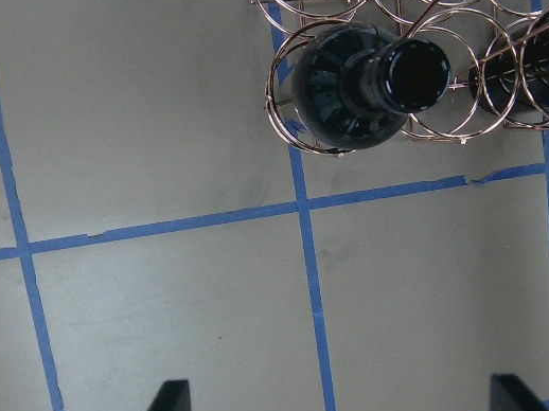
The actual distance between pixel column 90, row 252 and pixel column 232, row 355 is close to 157 millimetres.
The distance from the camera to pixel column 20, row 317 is 443 millimetres.
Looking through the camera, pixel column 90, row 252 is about 439 millimetres away.
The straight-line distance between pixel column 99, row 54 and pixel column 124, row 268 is 184 millimetres.
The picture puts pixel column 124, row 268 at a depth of 442 millimetres.
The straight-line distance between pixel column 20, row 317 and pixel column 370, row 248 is 316 millimetres.
